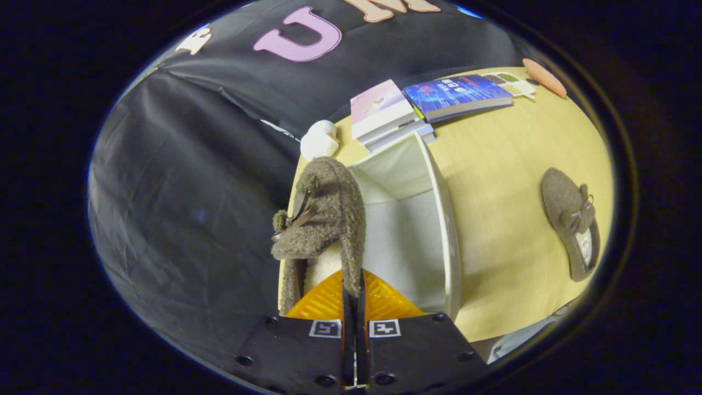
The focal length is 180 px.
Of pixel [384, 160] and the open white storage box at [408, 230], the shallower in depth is pixel [384, 160].
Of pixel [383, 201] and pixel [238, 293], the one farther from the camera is pixel [238, 293].
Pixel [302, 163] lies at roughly 72.1 cm from the camera.
